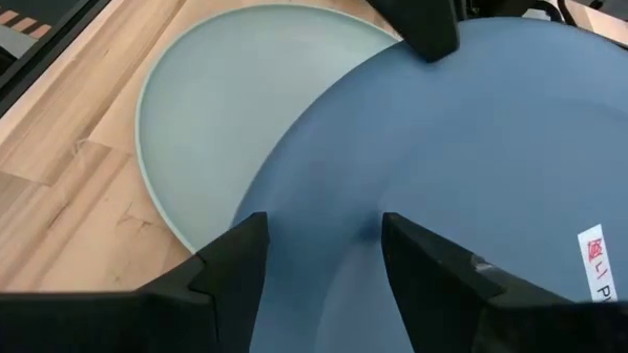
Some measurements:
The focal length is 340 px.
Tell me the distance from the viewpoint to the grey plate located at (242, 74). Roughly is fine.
Maybe 27 centimeters.

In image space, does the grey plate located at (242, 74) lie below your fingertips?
No.

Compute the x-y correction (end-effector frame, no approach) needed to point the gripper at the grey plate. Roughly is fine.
Move 5 centimeters to the left and 3 centimeters up.

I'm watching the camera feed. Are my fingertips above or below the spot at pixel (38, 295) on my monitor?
The fingertips appear above the spot at pixel (38, 295) in the image.

